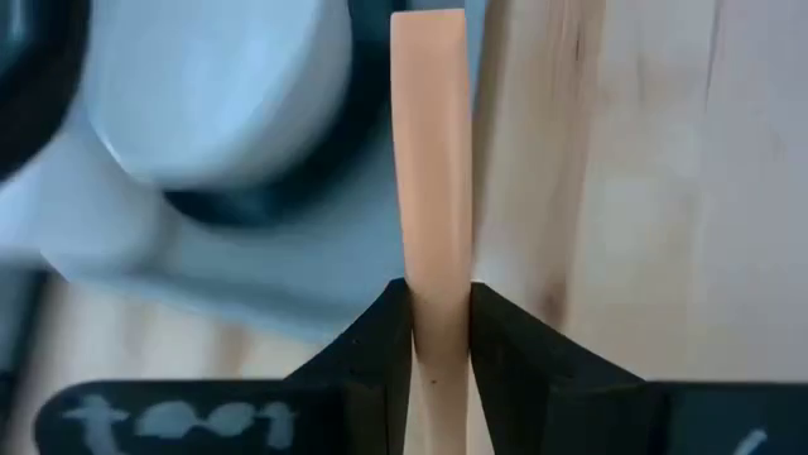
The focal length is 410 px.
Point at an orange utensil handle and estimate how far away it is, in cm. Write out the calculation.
Location: (429, 190)
Opposite edges: (403, 235), (473, 231)
Apparent size = sqrt((473 - 403)^2 + (235 - 231)^2) = 70 px
Physical size: about 1.6 cm
Distance from the camera = focal length * physical size / apparent size = 410 * 1.6 / 70 = 9.4 cm
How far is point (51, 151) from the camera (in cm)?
22.7
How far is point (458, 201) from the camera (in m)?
0.090
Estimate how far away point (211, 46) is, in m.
0.249
